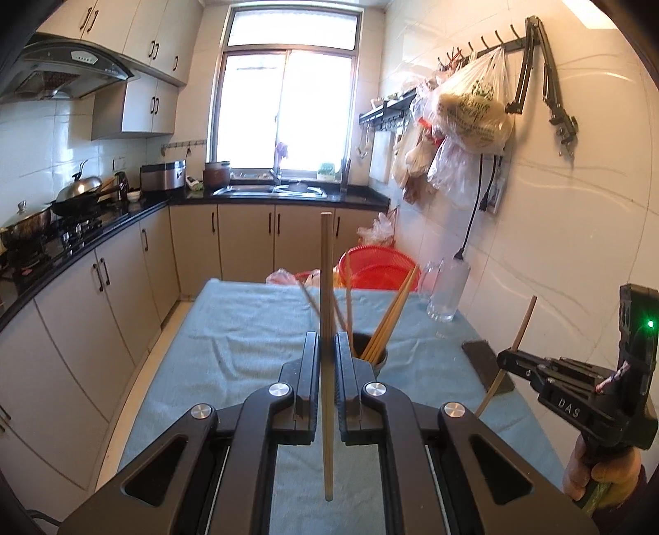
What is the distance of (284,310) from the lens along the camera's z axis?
22.60 inches

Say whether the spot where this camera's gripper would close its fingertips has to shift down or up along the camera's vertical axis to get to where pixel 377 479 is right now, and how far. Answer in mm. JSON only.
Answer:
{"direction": "down", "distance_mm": 235}

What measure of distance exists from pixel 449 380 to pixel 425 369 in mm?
55

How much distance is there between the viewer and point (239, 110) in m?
1.665

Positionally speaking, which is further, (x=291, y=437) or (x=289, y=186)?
(x=289, y=186)

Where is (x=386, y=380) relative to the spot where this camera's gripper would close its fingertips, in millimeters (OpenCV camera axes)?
(104, 155, 286)

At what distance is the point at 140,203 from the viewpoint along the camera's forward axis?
122.1 centimetres

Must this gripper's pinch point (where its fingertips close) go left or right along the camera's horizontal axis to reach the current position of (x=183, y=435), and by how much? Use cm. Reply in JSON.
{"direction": "left", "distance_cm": 4.1}

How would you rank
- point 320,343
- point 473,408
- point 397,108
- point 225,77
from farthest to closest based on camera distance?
point 225,77, point 397,108, point 473,408, point 320,343

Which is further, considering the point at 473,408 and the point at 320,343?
the point at 473,408

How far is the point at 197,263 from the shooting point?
156.3 cm

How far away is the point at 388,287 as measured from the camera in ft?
3.392

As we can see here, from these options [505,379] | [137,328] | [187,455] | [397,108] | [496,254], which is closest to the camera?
[187,455]

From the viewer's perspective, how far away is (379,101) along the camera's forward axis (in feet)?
4.093

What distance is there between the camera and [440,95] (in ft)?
1.671

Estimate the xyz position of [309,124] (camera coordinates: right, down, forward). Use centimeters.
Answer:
(-14.3, -120.6, 177.9)

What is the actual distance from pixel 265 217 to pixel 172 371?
1240mm

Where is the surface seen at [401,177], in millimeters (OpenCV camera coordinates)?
(342, -451, 1084)

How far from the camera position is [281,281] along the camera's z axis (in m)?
1.023

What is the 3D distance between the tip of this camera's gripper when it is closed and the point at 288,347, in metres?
0.365

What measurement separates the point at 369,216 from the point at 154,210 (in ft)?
4.297

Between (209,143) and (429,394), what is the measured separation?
214.4 centimetres

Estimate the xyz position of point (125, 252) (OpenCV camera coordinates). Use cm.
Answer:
(-98.1, -10.7, 93.3)

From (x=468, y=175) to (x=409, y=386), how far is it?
0.670m

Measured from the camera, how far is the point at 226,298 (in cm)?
58.2

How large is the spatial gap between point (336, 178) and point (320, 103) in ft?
2.153

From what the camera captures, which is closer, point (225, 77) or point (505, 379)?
point (505, 379)
